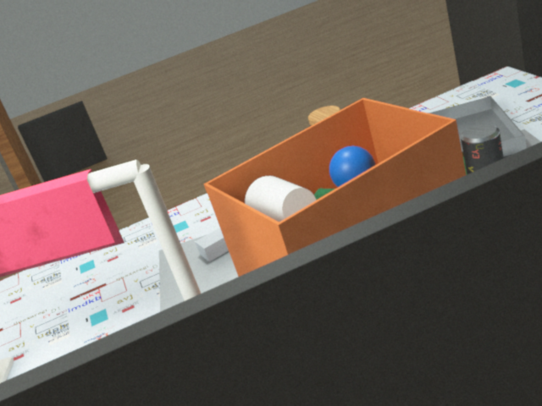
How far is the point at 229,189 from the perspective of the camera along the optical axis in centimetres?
104.8

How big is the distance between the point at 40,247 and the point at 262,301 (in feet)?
1.54

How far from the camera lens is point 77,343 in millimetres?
1077

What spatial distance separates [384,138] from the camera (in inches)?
44.64

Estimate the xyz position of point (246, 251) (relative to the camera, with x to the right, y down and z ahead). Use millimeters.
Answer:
(-35, 69, 1014)

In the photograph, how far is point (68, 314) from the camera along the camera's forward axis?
1158mm

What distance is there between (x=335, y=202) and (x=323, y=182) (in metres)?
0.23

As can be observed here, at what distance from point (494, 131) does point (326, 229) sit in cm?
28.5

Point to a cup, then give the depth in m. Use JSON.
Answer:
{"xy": [277, 197], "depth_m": 0.959}

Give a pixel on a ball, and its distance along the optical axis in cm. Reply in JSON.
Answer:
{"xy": [350, 164], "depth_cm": 100.4}

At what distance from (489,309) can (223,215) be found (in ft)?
1.68

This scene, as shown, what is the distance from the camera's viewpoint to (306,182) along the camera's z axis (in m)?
1.12

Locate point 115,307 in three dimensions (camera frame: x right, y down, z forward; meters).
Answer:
(-0.246, 0.166, 1.135)

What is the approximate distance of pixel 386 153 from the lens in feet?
3.77

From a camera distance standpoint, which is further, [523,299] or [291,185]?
[291,185]

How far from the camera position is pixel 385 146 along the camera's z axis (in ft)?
3.75

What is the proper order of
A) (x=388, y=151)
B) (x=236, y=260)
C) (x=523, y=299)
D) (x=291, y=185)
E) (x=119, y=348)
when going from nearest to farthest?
(x=119, y=348), (x=523, y=299), (x=291, y=185), (x=236, y=260), (x=388, y=151)

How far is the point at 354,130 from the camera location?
3.742ft
